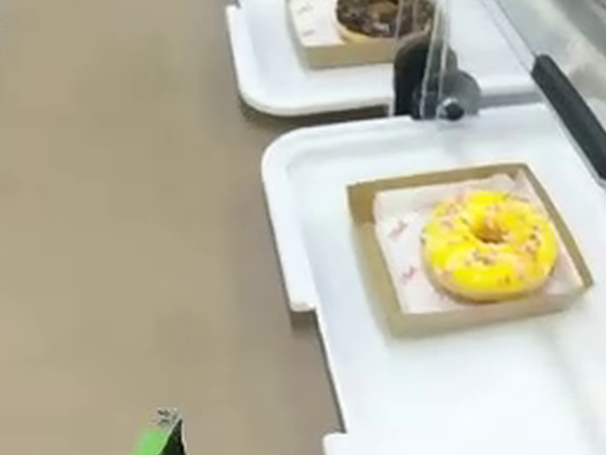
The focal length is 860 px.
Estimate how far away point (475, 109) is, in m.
0.677
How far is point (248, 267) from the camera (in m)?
0.599
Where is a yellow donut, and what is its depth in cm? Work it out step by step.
Location: (486, 241)
Opposite edges: (423, 247), (557, 247)
Size in the image = 557 - 423 = 134 px
True size ~ 9.2 cm
Depth = focal length * true size / size in the image = 860 * 9.2 / 134 = 59.0 cm
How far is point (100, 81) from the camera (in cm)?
76.6
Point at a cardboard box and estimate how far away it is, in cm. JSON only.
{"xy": [465, 317], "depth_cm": 54.6}
